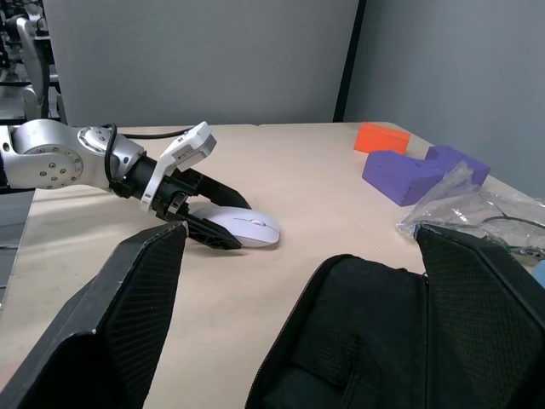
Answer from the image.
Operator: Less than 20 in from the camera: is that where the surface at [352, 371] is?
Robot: yes
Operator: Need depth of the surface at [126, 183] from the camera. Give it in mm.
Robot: 352 mm
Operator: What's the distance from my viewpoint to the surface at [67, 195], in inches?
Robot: 16.6 in
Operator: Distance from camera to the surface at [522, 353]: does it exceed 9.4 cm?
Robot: no
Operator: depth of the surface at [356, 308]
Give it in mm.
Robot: 281 mm
